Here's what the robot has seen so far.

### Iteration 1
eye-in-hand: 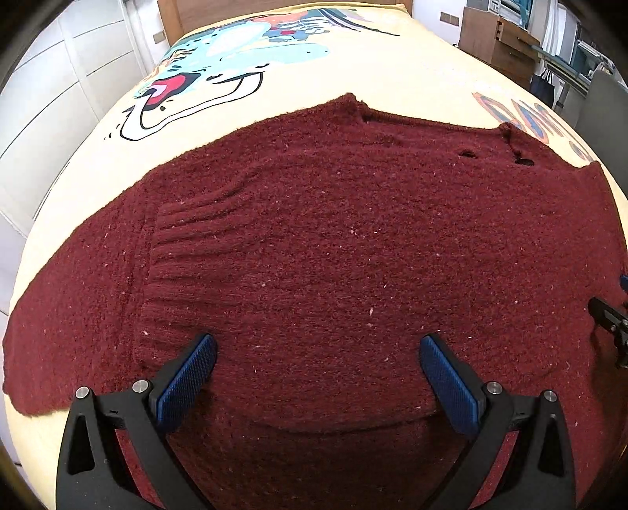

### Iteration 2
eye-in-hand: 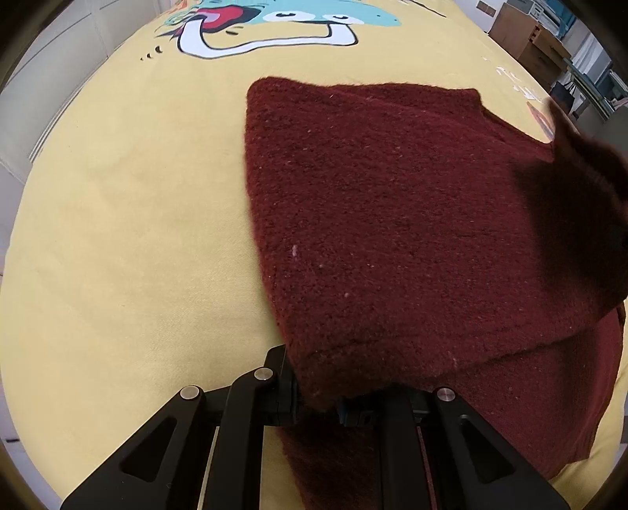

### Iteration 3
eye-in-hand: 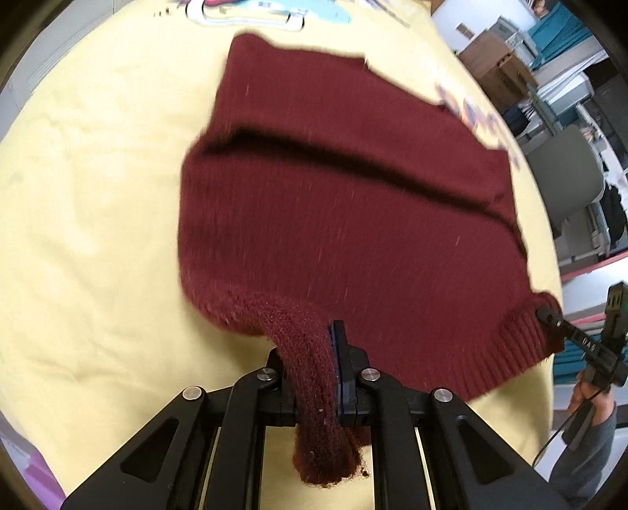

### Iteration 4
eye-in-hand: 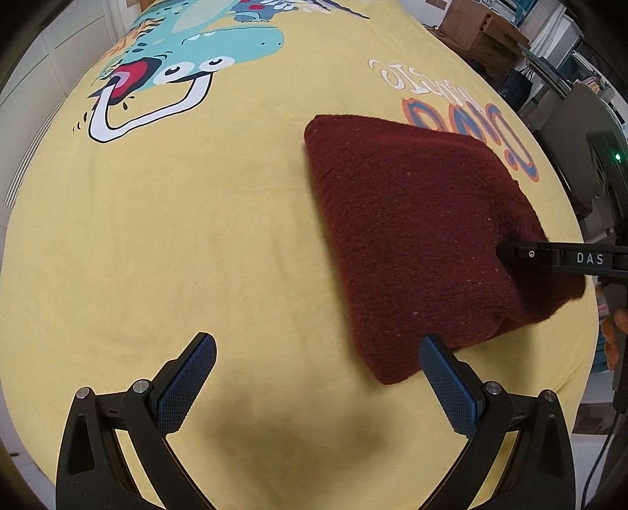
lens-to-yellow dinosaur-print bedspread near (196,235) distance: 0.210 metres
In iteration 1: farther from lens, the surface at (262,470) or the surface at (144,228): The surface at (144,228)
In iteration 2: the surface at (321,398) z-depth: 0.075 metres
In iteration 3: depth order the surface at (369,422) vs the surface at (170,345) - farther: The surface at (170,345)
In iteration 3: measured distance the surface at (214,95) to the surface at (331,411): 0.345 metres
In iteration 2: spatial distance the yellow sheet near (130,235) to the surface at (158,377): 0.100 metres
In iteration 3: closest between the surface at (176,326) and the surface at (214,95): The surface at (176,326)
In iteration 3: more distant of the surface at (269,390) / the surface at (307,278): The surface at (307,278)
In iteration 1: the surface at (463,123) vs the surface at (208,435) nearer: The surface at (208,435)
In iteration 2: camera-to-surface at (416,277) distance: 0.099 metres
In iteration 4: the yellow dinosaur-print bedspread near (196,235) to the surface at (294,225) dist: 0.095 metres
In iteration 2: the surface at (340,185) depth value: 0.109 metres
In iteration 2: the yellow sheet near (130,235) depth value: 0.136 metres
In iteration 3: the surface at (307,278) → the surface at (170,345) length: 0.120 metres
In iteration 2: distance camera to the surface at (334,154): 0.112 metres
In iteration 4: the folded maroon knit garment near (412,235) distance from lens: 0.168 metres
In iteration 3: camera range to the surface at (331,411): 0.067 metres
